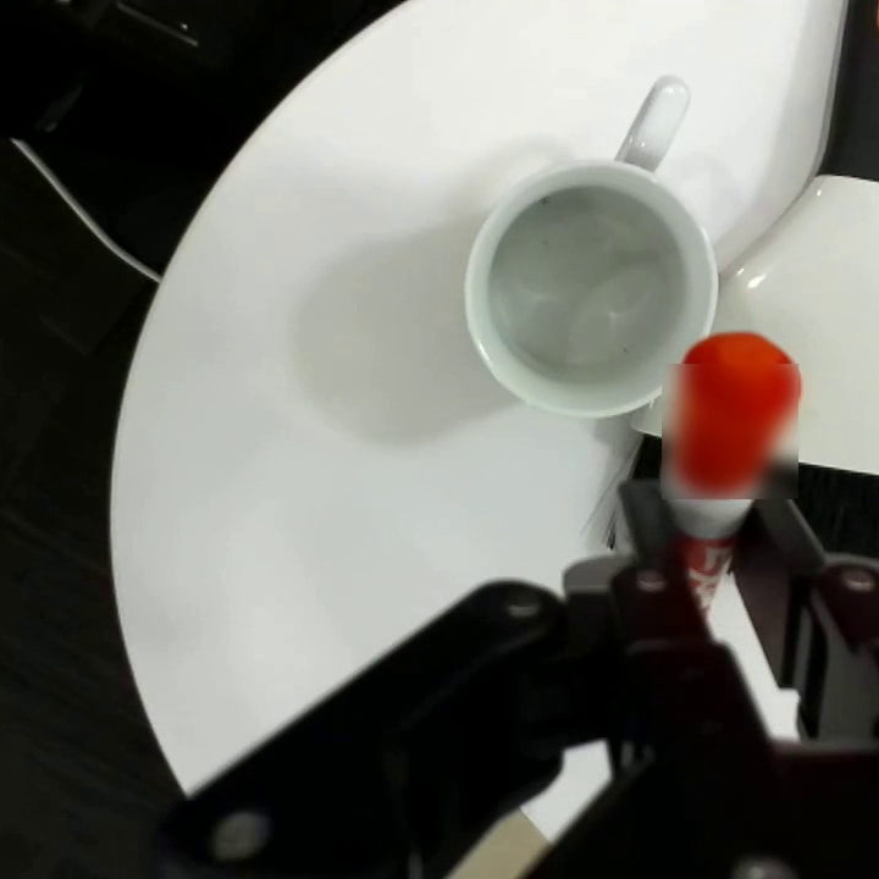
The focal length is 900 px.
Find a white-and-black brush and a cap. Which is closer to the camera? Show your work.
White-and-black brush: pixel (845, 331), depth: about 41.6 cm
Cap: pixel (733, 396), depth: about 13.5 cm
Compare the depths: 13.5 < 41.6
Answer: cap
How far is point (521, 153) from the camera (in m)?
0.404
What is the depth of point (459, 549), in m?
0.434
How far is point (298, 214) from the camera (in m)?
0.405
